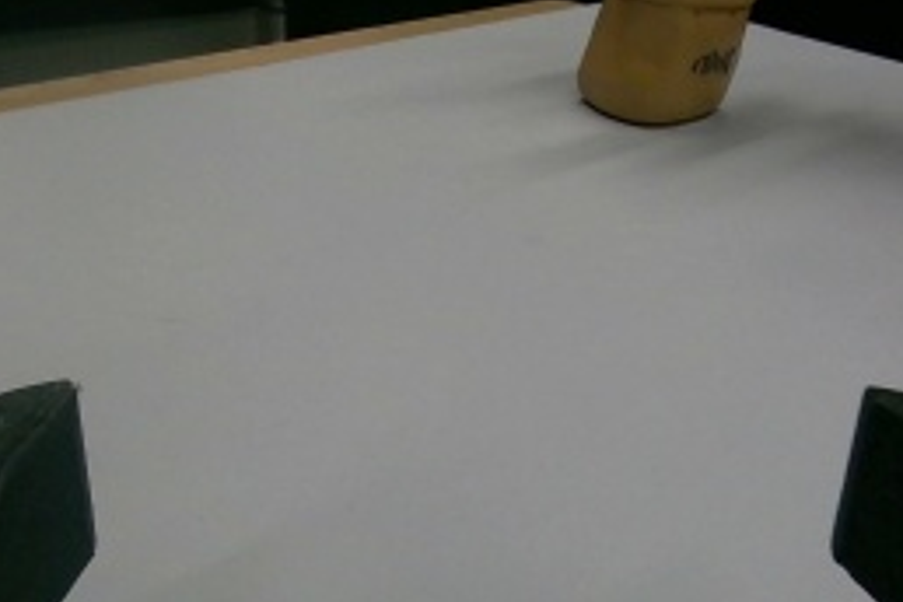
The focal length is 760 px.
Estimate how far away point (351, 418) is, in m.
0.213
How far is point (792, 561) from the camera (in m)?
0.182
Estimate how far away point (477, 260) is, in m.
0.287
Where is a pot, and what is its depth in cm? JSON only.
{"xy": [670, 40], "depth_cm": 37.5}
